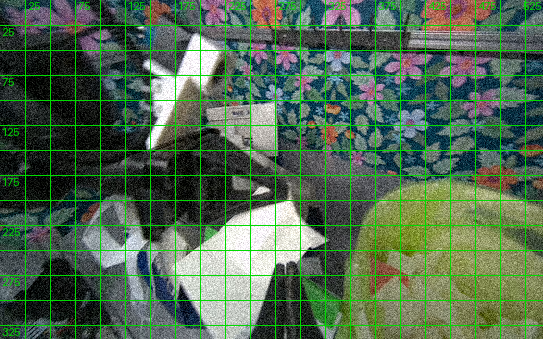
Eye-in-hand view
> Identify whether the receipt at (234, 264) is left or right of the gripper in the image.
left
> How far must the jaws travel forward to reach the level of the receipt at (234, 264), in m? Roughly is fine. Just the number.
0.04
